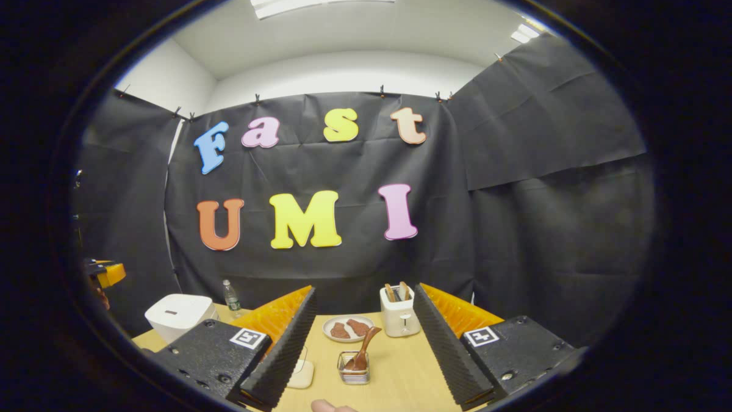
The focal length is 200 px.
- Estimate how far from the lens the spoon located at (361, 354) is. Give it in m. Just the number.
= 0.363
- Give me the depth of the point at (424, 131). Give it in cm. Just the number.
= 106.9
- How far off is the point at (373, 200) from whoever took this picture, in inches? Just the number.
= 38.8
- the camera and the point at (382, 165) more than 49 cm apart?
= Yes.
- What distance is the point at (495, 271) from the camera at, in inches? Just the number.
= 31.2
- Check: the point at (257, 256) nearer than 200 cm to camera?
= Yes.
